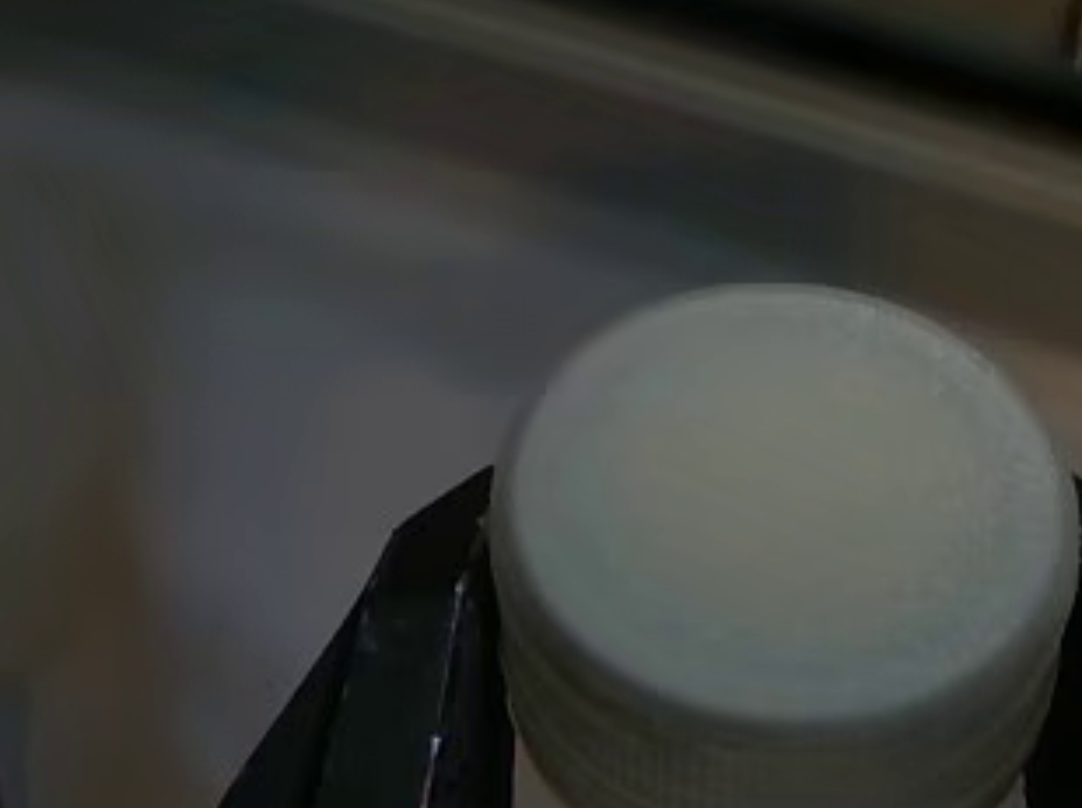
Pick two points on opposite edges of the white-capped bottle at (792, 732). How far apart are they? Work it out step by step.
Actual size ≈ 3.0 cm
Edges: (518, 731), (1033, 734)
Apparent size = √((1033 - 518)² + (734 - 731)²) = 515 px
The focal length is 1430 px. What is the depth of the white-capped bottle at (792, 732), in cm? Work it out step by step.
Distance from the camera = focal length × actual size / apparent size = 1430 × 3.0 / 515 = 8.3 cm
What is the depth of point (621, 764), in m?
0.082
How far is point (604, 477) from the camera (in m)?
0.088
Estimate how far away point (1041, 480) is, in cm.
8.7
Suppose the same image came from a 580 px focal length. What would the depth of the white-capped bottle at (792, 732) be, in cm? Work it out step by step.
Distance from the camera = focal length × actual size / apparent size = 580 × 3.0 / 515 = 3.4 cm
